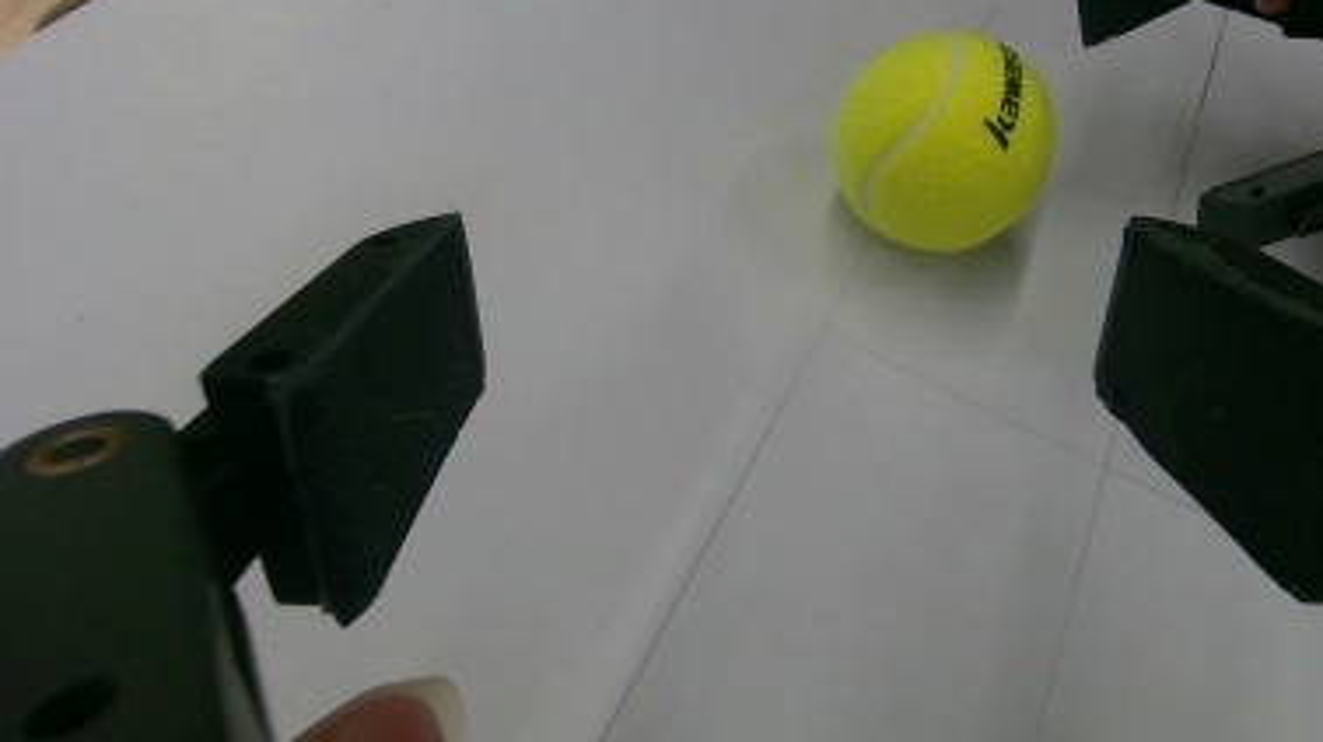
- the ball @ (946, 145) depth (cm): 20.7
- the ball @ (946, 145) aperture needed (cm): 6.3
